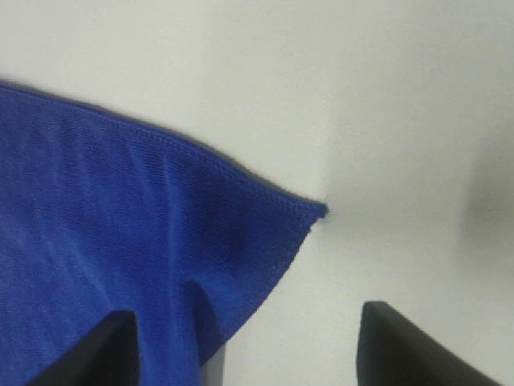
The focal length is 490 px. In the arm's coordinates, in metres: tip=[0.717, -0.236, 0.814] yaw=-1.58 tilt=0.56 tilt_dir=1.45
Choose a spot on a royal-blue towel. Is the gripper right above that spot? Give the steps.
Royal-blue towel: pixel (75, 212)
Going straight down, the gripper lands at: (336, 256)
Offset right in the image ≈ -0.127 m
Offset up in the image ≈ -0.004 m
Image right, in the arm's axes = (cos(yaw), sin(yaw)) = (cos(-1.58), sin(-1.58)) = (-0.009, -1.000)
Image up, in the arm's axes = (-sin(yaw), cos(yaw)) = (1.000, -0.009)
Move = offset right × image right + offset up × image up = -0.127 × (-0.009, -1.000) + (-0.004) × (1.000, -0.009) = (-0.003, 0.127) m
New position = tip + move = (0.717, -0.236) + (-0.003, 0.127) = (0.714, -0.109) m
Length of the move = √((-0.003)² + 0.127²) = 0.127 m
Lined up (within 0.02 m)? 0.127 ≥ 0.02, so no
